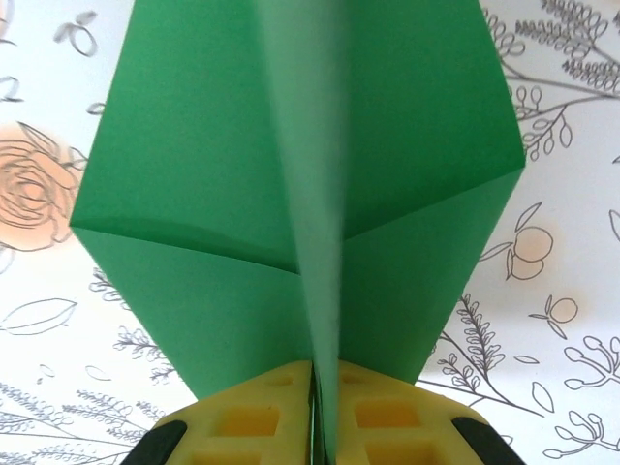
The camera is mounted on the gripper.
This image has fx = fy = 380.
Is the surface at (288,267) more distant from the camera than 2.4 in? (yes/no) yes
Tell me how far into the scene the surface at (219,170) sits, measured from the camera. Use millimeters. 77
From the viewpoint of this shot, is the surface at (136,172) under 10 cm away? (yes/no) yes
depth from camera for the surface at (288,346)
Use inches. 3.4
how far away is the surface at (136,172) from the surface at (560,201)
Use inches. 3.7
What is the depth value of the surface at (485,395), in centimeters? 10.1
